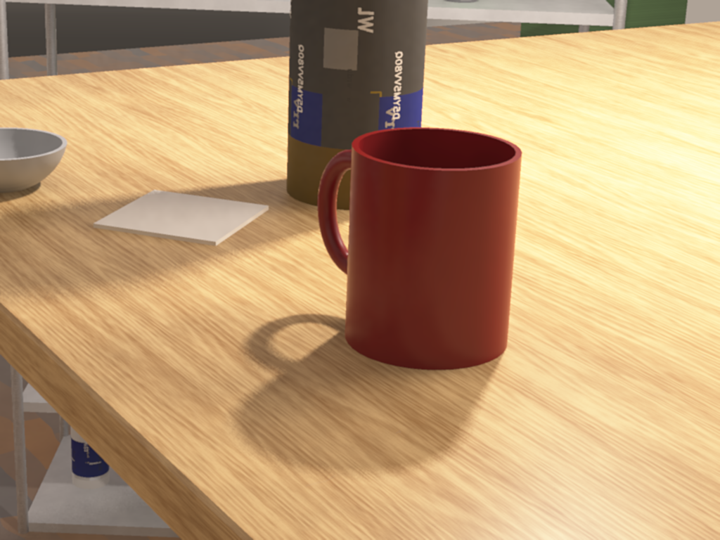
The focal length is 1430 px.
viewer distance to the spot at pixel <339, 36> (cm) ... 88.1
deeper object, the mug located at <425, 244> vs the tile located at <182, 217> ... tile
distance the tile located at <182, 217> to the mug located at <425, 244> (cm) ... 26.4
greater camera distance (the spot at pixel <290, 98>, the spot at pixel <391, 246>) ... spot at pixel <290, 98>
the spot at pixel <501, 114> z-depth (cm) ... 119.1
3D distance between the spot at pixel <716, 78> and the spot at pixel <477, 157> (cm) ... 72.3
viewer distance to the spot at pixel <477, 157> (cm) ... 71.6
